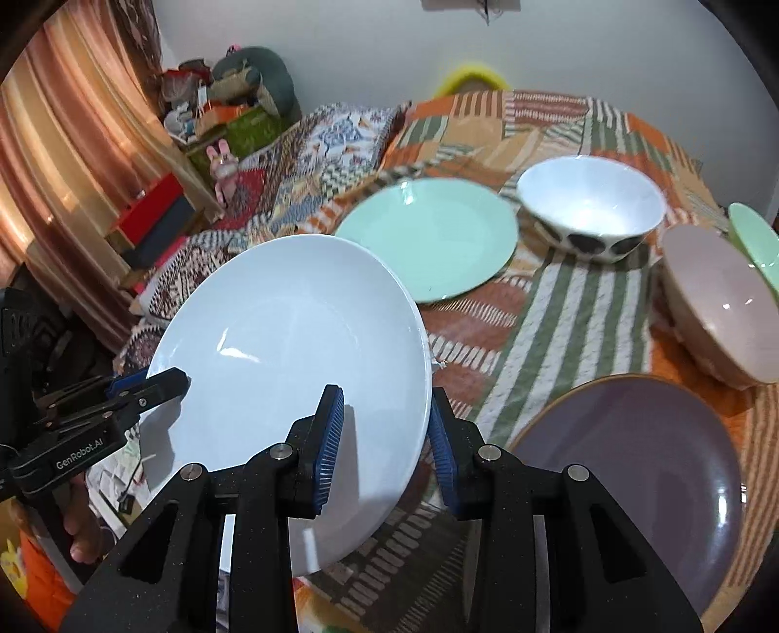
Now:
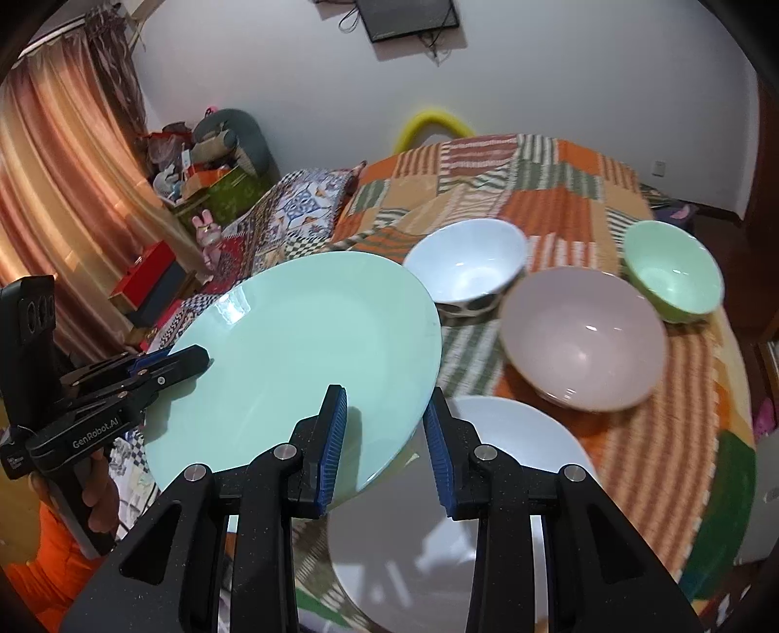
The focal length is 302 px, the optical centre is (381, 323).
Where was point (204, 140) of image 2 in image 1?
[224, 78]
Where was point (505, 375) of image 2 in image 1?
[655, 338]
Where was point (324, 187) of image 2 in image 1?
[368, 117]
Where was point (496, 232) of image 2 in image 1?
[618, 175]
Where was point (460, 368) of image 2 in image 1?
[610, 324]
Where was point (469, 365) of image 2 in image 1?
[618, 323]
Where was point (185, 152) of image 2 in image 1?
[202, 89]
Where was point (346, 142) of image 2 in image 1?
[380, 89]
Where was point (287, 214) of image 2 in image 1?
[324, 142]
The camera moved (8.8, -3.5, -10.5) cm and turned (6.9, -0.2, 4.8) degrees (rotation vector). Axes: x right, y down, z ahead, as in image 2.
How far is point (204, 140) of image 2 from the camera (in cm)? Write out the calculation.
Match in image 1: (224, 78)
Lens distortion: too large to triangulate
Depth by eye ~ 125.0 cm
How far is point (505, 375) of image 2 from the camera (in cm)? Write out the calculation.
Match in image 1: (655, 338)
Lens distortion: too large to triangulate
Depth by eye ~ 25.2 cm
